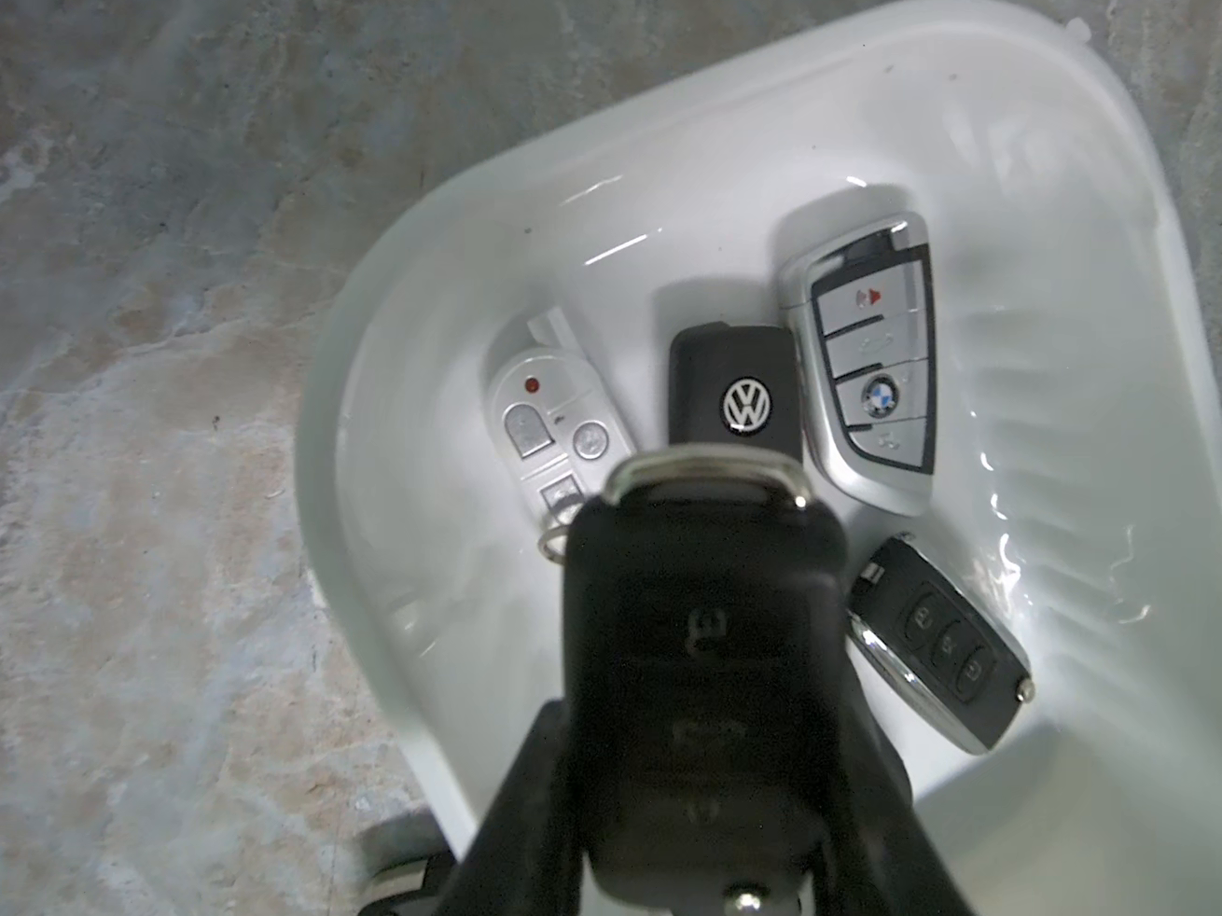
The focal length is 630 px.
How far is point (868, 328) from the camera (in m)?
0.158
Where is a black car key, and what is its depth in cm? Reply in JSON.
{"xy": [923, 634], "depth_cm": 16.9}
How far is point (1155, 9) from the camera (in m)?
0.183
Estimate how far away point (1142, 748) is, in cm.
19.6
